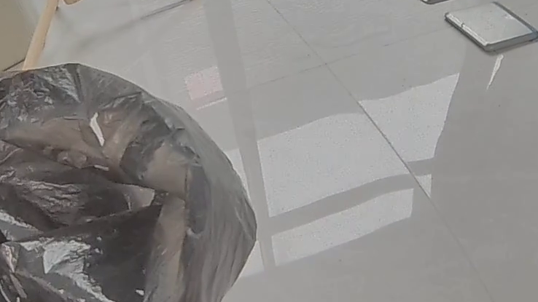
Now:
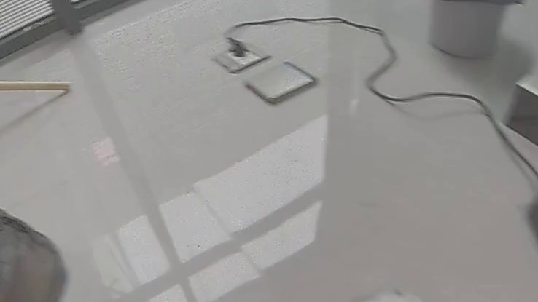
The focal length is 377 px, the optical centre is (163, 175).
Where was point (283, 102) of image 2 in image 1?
[501, 53]
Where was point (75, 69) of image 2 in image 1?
out of view
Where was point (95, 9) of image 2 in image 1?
out of view
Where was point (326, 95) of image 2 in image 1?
out of view
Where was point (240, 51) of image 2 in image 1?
out of view
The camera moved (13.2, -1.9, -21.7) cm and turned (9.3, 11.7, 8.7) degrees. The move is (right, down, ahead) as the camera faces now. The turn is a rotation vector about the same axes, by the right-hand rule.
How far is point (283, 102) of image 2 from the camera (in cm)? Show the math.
In image 1: (501, 53)
Lens distortion: too large to triangulate
Depth by eye ≈ 79.1 cm
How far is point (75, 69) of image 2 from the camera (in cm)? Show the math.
In image 1: out of view, so can't triangulate
Depth by eye ≈ 116.6 cm
